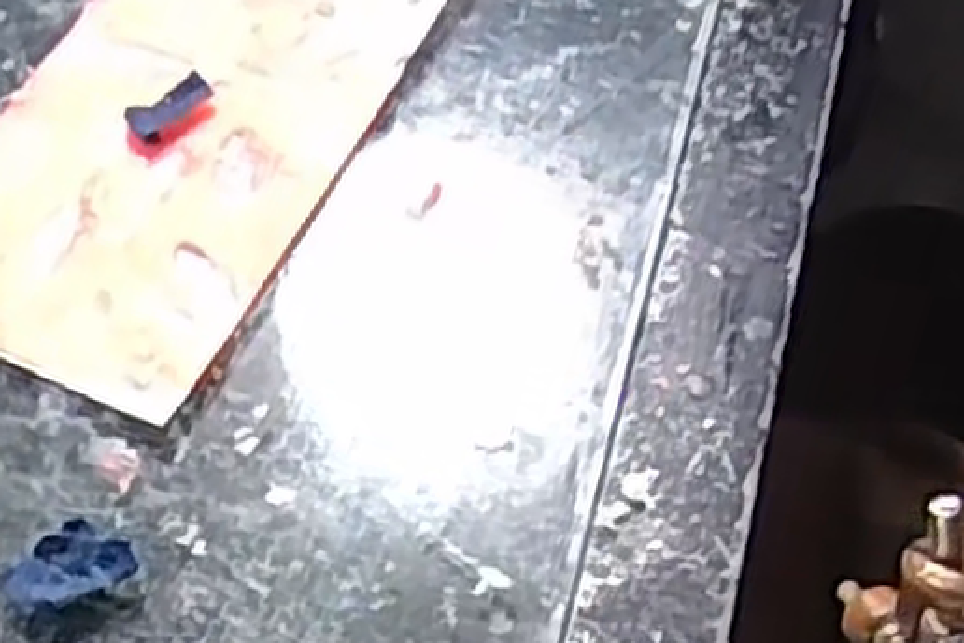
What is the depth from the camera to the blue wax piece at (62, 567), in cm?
28.2
